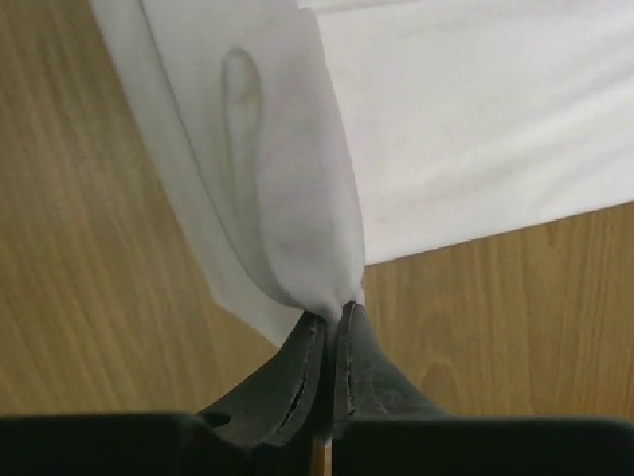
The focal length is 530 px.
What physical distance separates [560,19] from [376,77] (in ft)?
0.273

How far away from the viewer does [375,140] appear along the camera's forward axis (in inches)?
9.06

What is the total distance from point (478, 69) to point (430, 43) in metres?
0.025

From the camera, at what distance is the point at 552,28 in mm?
221

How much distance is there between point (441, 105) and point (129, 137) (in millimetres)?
130

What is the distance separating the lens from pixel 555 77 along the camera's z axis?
229 mm

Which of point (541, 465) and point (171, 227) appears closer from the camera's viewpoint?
point (541, 465)

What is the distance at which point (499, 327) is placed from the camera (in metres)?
0.281

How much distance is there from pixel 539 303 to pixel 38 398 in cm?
25.6

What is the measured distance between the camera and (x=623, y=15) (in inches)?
8.74

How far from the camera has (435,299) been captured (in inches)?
10.55

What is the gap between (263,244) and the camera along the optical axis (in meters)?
0.143

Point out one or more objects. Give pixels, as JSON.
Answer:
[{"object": "white t-shirt", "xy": [298, 190]}]

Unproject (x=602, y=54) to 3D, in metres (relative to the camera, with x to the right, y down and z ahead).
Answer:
(0.127, -0.082, 0.228)

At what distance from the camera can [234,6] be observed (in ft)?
0.553

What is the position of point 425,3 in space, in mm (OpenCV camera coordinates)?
(43, -94, 211)

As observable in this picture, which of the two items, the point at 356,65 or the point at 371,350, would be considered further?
the point at 356,65

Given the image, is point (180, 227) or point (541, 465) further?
point (180, 227)
